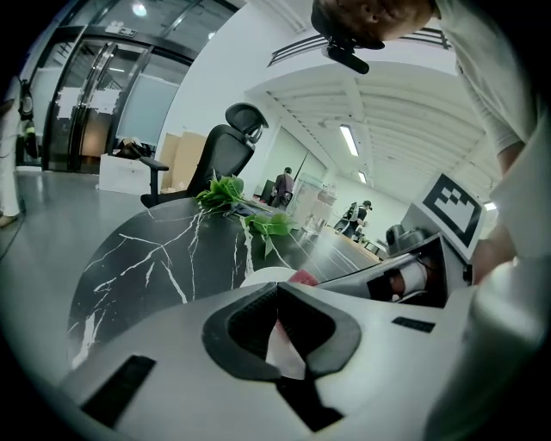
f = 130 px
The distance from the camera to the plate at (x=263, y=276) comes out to 0.2 m.
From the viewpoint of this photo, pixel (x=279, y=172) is 3.9 m away.
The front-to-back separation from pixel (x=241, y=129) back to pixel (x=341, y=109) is 1.2 m.
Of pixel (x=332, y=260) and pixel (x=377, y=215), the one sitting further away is pixel (x=377, y=215).
